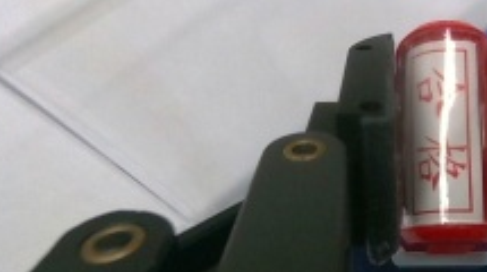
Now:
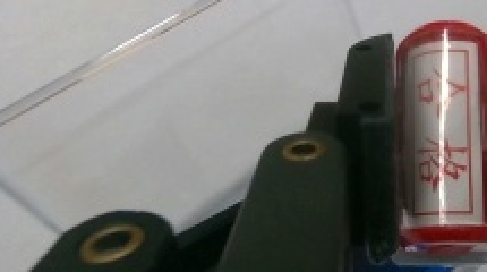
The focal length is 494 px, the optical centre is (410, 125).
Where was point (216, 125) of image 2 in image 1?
[307, 48]
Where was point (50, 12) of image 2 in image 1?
out of view
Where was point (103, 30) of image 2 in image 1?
out of view
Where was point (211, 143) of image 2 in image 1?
[301, 69]
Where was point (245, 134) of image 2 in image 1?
[341, 60]
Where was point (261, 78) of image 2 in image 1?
out of view
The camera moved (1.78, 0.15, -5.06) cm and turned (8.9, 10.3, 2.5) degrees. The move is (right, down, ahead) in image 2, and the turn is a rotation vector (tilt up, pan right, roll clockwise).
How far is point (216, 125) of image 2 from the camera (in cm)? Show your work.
Match in image 1: (307, 48)
Lens distortion: small
Corrected for the turn = (307, 48) rotated by (-8.9, -10.3, -2.5) degrees = (210, 130)
Disparity in x = 210 − 216 = -6 px, too small to triangulate
Depth ≈ 24.9 cm
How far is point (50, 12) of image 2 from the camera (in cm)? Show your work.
Match in image 1: out of view, so can't triangulate
Depth ≈ 28.2 cm
